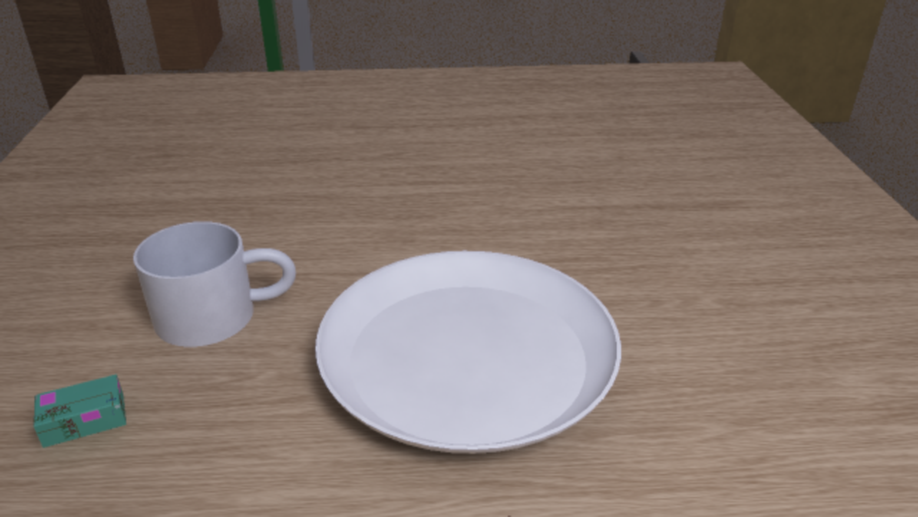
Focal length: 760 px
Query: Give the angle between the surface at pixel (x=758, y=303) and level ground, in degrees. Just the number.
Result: 0
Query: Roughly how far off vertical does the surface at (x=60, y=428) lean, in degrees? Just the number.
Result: 0
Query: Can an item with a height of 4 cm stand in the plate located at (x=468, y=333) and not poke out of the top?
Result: Nope
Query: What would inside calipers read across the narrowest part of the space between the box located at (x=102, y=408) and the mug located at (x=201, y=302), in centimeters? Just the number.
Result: 6
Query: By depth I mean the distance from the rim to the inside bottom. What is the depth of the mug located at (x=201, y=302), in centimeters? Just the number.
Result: 6
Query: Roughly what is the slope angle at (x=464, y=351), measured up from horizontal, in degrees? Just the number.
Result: 0
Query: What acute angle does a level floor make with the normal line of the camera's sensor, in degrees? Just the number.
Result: 34
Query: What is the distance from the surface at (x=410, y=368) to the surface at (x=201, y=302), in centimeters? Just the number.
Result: 16
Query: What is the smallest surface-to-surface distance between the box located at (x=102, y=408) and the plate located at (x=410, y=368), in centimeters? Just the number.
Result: 13
